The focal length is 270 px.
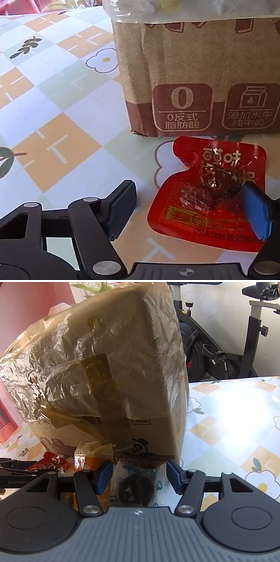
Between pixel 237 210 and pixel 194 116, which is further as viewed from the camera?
pixel 194 116

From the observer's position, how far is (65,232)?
0.317 feet

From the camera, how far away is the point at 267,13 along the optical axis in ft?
0.34

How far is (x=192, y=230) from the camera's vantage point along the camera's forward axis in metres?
0.14

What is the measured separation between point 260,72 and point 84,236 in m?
0.12

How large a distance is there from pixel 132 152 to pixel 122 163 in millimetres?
11

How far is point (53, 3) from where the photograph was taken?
2.370 ft

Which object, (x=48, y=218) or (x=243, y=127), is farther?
(x=243, y=127)

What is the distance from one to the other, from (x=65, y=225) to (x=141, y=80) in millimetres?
91

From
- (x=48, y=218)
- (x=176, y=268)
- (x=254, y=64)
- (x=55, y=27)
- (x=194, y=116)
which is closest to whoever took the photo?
(x=176, y=268)

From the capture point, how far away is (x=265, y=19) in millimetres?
113

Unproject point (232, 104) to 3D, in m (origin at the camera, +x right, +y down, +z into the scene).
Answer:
(0.057, -0.022, 0.161)

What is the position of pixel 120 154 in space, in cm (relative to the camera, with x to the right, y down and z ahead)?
(-1.4, 1.0, 19.3)

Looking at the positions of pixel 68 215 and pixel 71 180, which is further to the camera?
pixel 71 180

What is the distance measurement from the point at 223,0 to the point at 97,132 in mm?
135

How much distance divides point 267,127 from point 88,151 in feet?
0.42

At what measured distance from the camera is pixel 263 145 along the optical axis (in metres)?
0.18

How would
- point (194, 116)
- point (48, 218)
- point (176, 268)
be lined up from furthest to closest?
point (194, 116), point (48, 218), point (176, 268)

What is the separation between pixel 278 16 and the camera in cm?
10.4

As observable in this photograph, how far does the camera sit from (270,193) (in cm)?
15.9

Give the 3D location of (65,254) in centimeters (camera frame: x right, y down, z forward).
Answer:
(-4.6, 6.7, 14.7)

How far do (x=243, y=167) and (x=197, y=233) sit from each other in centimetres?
4.6

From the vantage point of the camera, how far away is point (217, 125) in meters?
0.18
